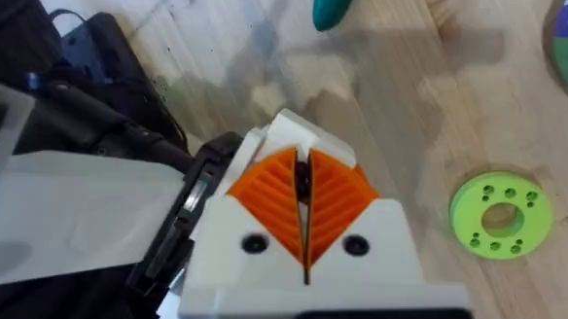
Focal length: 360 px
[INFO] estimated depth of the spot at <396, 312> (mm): 90
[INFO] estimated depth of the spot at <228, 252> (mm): 118
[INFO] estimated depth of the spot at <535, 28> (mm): 301
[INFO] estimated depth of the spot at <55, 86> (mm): 228
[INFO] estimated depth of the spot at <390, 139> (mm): 358
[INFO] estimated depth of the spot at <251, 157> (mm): 194
